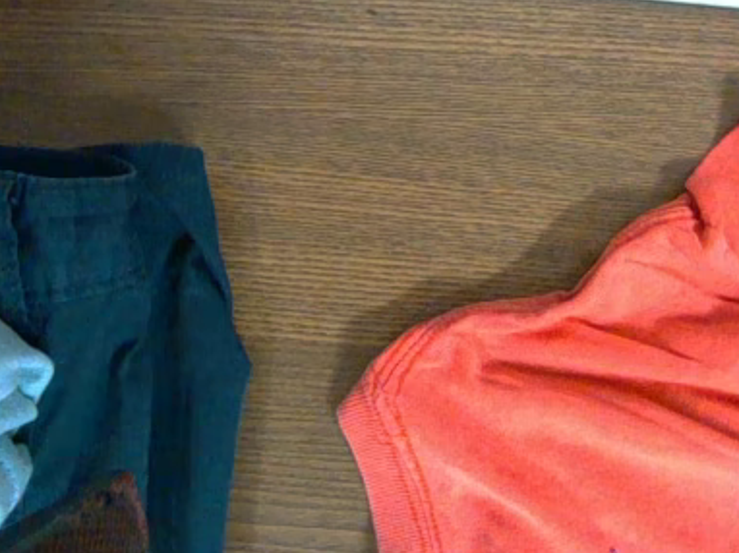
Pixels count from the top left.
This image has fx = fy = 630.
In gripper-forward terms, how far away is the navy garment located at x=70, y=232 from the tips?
~0.104 meters.
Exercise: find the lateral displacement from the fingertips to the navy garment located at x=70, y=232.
Left by 0.115 meters.
